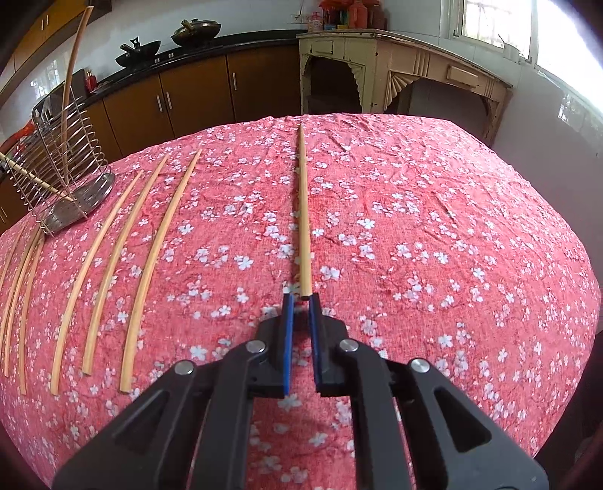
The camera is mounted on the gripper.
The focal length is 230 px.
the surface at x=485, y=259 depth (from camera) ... 5.8 inches.
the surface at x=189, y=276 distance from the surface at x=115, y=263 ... 3.0 inches.
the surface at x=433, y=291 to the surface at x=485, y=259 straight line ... 2.8 inches.
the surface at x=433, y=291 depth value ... 5.2 inches.
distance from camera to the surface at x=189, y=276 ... 5.5 inches.
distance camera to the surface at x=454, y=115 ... 37.8 inches.
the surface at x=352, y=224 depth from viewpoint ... 6.7 inches.
